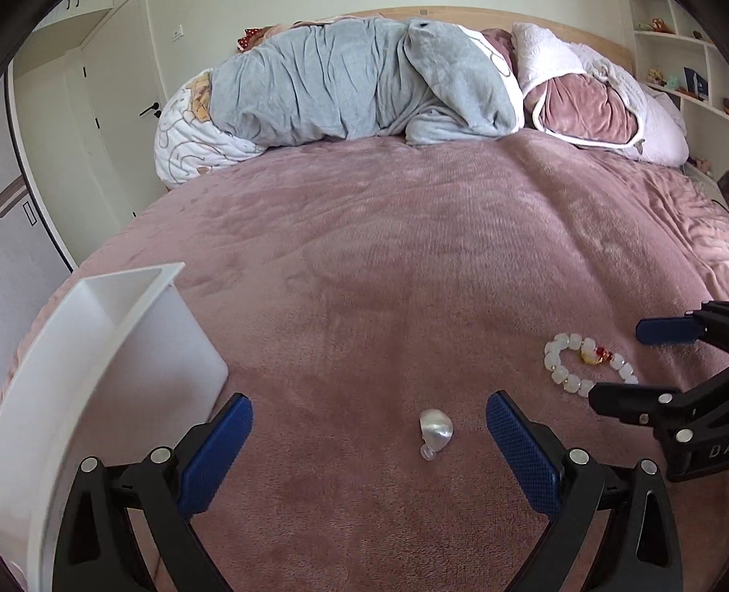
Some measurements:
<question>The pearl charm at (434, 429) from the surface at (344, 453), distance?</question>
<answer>51mm</answer>
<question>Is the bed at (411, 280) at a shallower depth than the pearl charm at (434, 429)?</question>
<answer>no</answer>
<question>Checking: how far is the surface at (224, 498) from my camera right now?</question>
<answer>126mm</answer>
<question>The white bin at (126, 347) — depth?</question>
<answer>107mm</answer>
